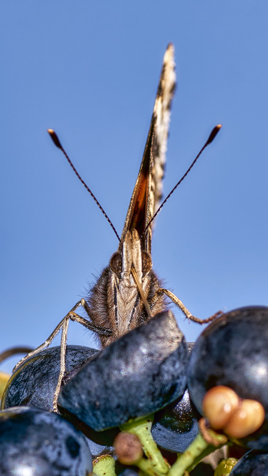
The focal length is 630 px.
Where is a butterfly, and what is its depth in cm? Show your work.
Pixel: (132, 255)
Endpoints: (54, 406), (172, 46)
Apparent size = √((172 - 54)² + (406 - 46)²) = 379 px
Physical size ≈ 4.6 cm
Distance from the camera = focal length × physical size / apparent size = 630 × 4.6 / 379 = 7.6 cm
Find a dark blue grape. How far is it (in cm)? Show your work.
Pixel: (130, 376)
Endpoints: (75, 414), (183, 339)
Apparent size = √((183 - 75)² + (414 - 339)²) = 131 px
Physical size ≈ 1.1 cm
Distance from the camera = focal length × physical size / apparent size = 630 × 1.1 / 131 = 5.3 cm
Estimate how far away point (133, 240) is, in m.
0.073
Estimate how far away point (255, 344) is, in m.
0.049
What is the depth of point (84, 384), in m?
0.052
